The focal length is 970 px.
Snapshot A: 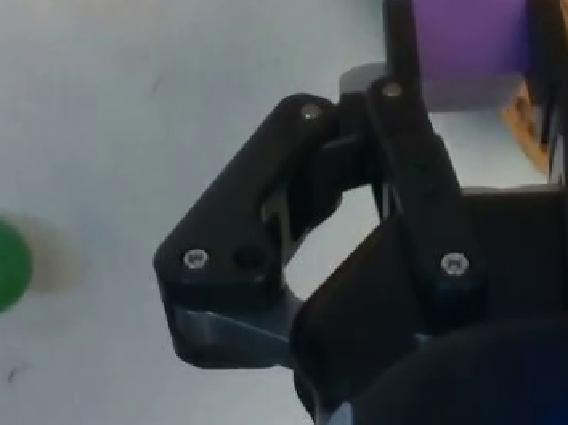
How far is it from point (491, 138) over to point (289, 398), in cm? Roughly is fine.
17 cm.
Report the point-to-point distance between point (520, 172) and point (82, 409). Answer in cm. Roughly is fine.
25 cm.
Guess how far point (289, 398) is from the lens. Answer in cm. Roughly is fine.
50 cm.
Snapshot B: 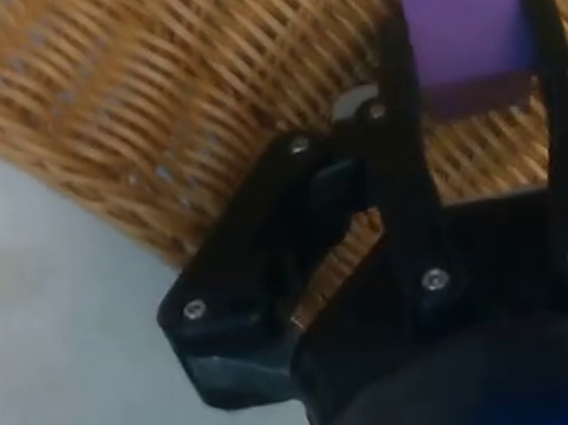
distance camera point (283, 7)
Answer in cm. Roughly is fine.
27 cm.
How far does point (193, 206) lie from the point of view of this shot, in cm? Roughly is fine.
26 cm.
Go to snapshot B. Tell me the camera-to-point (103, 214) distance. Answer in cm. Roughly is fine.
25 cm.
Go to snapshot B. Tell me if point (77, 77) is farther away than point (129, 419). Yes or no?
No.
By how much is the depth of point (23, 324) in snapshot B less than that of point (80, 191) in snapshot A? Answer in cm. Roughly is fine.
9 cm.
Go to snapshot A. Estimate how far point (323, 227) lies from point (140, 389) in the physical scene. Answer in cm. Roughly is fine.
13 cm.
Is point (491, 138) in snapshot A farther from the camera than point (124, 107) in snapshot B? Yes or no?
Yes.
